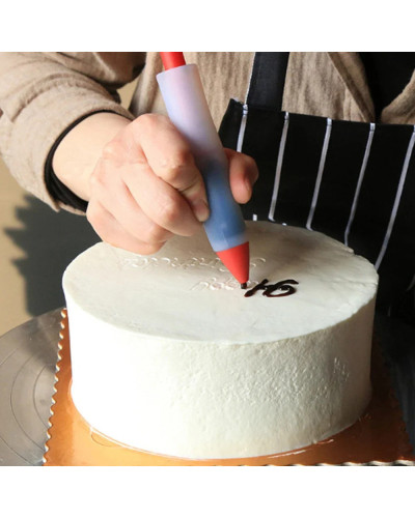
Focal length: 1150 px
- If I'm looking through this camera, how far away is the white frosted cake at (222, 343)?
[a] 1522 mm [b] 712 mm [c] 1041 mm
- [b] 712 mm
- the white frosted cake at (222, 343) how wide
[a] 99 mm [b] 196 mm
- [b] 196 mm
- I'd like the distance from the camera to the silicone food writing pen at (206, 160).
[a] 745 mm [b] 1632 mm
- [a] 745 mm
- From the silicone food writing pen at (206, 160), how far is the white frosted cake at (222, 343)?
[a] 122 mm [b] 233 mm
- [a] 122 mm
